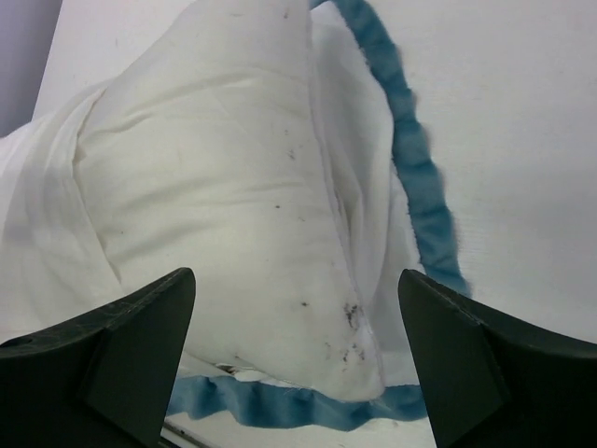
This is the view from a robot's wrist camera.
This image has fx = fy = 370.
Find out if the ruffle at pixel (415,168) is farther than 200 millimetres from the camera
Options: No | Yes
Yes
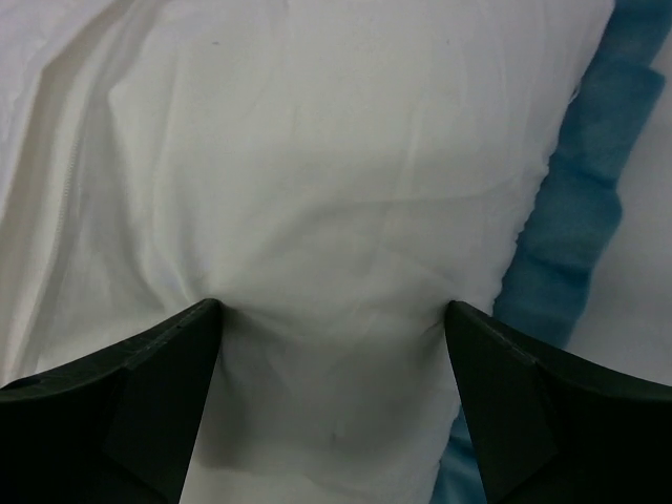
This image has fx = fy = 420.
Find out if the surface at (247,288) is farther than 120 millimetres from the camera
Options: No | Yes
Yes
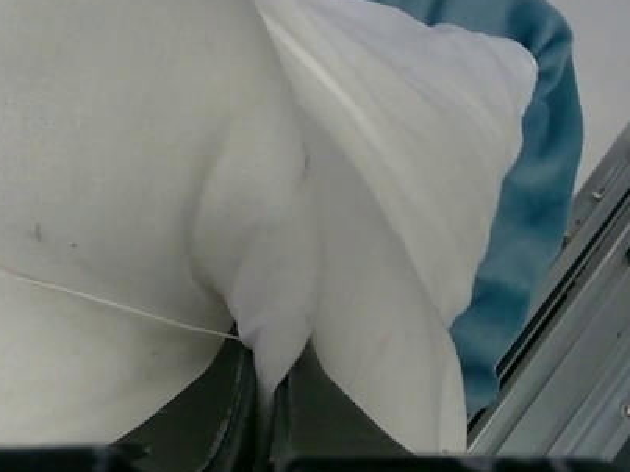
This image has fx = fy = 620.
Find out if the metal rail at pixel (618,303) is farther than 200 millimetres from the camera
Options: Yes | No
Yes
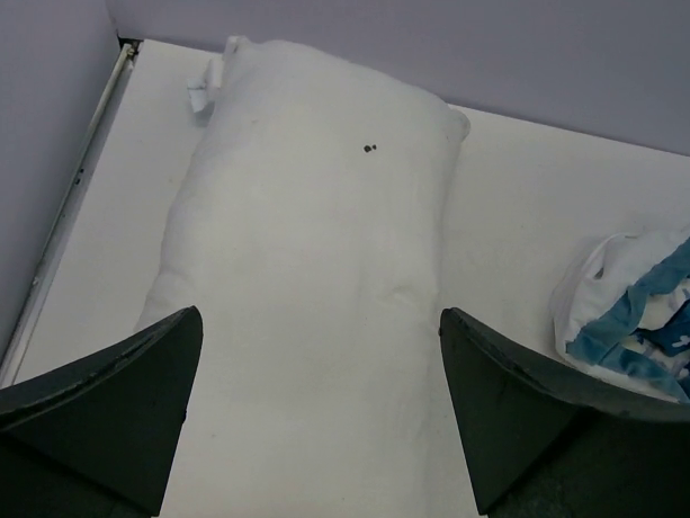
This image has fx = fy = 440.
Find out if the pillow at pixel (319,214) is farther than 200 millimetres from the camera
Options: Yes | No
Yes
